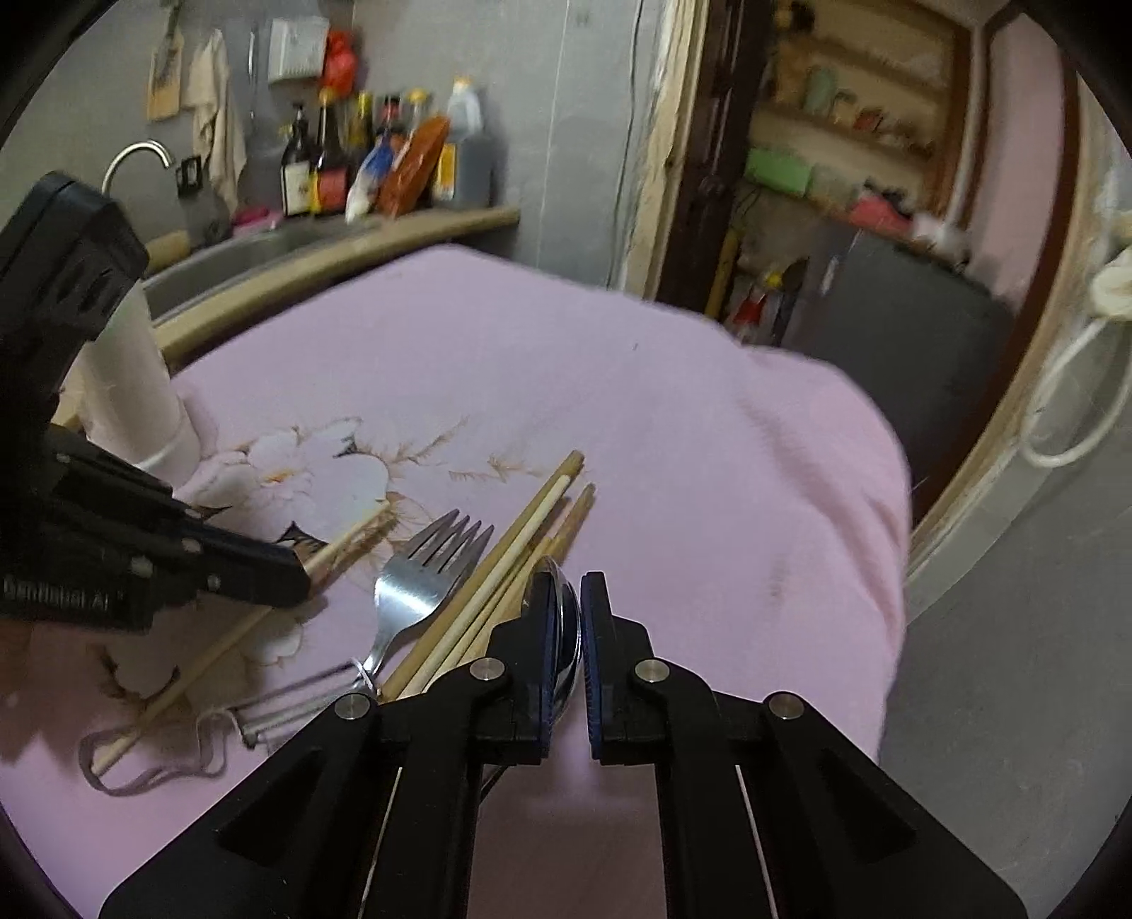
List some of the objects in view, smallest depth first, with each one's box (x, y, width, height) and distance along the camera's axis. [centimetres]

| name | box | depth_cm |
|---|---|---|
| metal fork | [227, 510, 267, 237] | 14.7 |
| wooden chopstick | [399, 475, 173, 223] | 15.7 |
| wooden chopstick | [456, 484, 140, 182] | 17.0 |
| wooden chopstick | [381, 450, 203, 251] | 20.2 |
| orange plastic packet | [377, 115, 73, 102] | 57.6 |
| green plastic box | [745, 147, 68, 50] | 119.7 |

